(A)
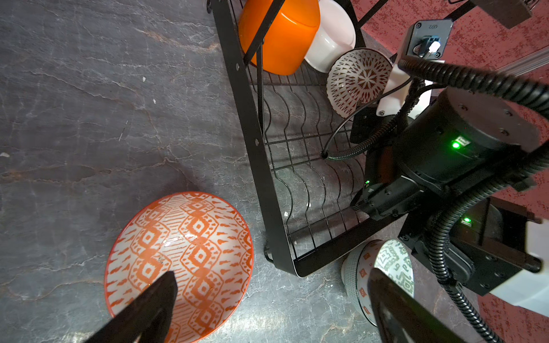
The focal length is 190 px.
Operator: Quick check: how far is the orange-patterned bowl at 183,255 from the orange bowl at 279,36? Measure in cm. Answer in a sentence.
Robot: From the orange-patterned bowl at 183,255 to the orange bowl at 279,36 it is 27.9 cm.
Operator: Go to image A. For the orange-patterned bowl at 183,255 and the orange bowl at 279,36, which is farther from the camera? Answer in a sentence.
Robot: Between the orange-patterned bowl at 183,255 and the orange bowl at 279,36, the one lying at greater depth is the orange bowl.
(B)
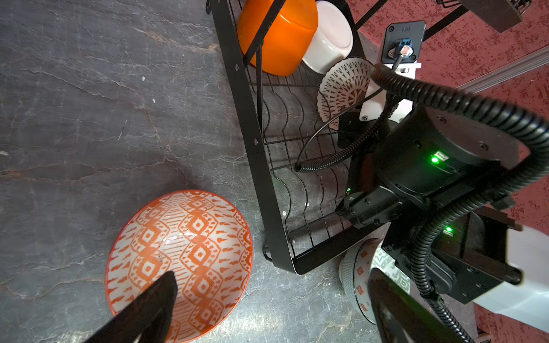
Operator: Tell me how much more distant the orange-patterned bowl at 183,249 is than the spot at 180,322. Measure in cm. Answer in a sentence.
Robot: Subtracting the depth of the spot at 180,322 from that of the orange-patterned bowl at 183,249 gives 4.0 cm.
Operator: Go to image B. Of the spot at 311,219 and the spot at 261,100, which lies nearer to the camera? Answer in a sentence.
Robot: Of the spot at 311,219 and the spot at 261,100, the one in front from the camera's view is the spot at 261,100.
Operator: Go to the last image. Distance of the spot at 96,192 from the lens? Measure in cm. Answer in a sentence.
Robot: The camera's distance to the spot at 96,192 comes out to 20.3 cm.
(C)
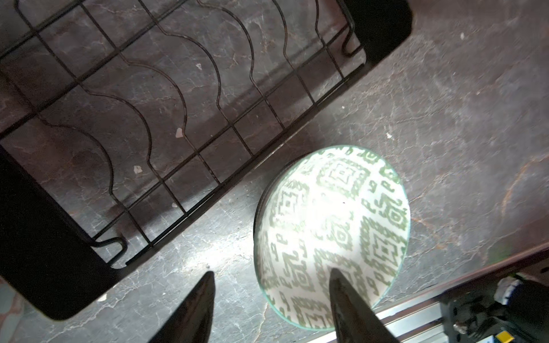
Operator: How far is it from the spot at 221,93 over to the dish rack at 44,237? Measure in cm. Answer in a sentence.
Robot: Measured point to point, the spot at 221,93 and the dish rack at 44,237 are 15.9 cm apart.
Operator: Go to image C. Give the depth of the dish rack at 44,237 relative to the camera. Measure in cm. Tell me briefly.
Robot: The dish rack at 44,237 sits 12.8 cm from the camera.
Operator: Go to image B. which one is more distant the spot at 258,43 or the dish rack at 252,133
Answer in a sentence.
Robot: Between the spot at 258,43 and the dish rack at 252,133, the more distant from the lens is the dish rack at 252,133.
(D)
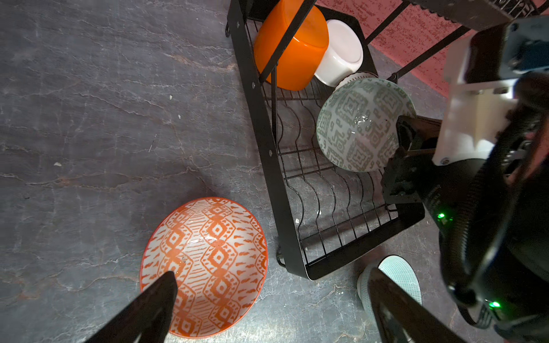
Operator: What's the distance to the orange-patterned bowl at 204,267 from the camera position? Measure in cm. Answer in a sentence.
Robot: The orange-patterned bowl at 204,267 has a depth from the camera of 22.4 cm.
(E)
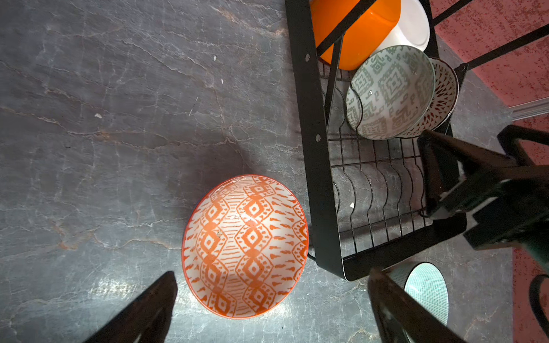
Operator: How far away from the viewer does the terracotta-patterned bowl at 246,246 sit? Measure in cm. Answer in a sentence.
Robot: The camera is separated from the terracotta-patterned bowl at 246,246 by 21.8 cm.
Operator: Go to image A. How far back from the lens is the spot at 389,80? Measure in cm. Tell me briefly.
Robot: The spot at 389,80 sits 22.3 cm from the camera.
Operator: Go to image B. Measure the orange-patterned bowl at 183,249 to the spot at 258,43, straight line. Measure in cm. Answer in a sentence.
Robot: The straight-line distance between the orange-patterned bowl at 183,249 and the spot at 258,43 is 22.4 cm.
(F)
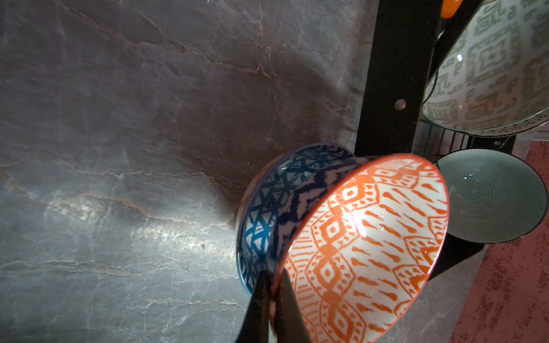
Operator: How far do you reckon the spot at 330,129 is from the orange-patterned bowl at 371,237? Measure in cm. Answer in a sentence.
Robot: As the crow flies, the spot at 330,129 to the orange-patterned bowl at 371,237 is 10.4 cm.
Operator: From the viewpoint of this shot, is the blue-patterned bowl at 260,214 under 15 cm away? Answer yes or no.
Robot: yes
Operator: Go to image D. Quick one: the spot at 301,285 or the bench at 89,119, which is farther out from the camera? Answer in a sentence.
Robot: Seen from the camera, of the bench at 89,119 and the spot at 301,285 the further one is the spot at 301,285.
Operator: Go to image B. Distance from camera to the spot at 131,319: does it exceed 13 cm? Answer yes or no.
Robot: no
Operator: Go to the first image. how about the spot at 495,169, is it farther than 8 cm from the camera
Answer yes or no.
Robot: yes
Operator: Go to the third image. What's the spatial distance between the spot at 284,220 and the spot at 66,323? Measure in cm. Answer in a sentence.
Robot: Measured point to point, the spot at 284,220 and the spot at 66,323 are 21.9 cm apart.
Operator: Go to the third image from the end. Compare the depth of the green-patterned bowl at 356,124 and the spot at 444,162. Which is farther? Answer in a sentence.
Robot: Comparing how far the green-patterned bowl at 356,124 and the spot at 444,162 are from the camera, the farther is the green-patterned bowl at 356,124.
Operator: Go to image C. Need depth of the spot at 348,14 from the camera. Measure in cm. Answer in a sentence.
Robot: Relative to the camera, the spot at 348,14 sits at a depth of 16.7 cm.
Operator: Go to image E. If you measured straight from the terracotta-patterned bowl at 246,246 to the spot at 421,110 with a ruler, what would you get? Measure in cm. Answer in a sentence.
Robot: The spot at 421,110 lies at a distance from the terracotta-patterned bowl at 246,246 of about 26.9 cm.
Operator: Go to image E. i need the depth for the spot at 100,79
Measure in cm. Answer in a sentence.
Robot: The distance between the lens and the spot at 100,79 is 20.0 cm.
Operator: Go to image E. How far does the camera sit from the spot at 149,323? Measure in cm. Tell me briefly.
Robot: The spot at 149,323 sits 7.6 cm from the camera.
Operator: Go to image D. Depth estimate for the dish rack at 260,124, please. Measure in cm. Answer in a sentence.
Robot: Seen from the camera, the dish rack at 260,124 lies at a depth of 26.9 cm.
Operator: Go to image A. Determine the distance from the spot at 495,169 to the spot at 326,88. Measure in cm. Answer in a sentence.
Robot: In the real scene, the spot at 495,169 and the spot at 326,88 are separated by 29.1 cm, point to point.
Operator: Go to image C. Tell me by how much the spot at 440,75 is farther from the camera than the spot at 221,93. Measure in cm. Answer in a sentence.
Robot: The distance from the camera to the spot at 440,75 exceeds that to the spot at 221,93 by 4.0 cm.
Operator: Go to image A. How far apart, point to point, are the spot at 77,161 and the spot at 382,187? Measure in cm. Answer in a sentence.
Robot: The spot at 382,187 lies at a distance from the spot at 77,161 of about 31.6 cm.
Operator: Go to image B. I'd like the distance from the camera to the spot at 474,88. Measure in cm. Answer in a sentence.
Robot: As far as I can tell, the spot at 474,88 is 67.6 cm from the camera.
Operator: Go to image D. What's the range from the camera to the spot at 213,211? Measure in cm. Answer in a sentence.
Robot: From where the picture was taken, the spot at 213,211 is about 22.1 cm away.
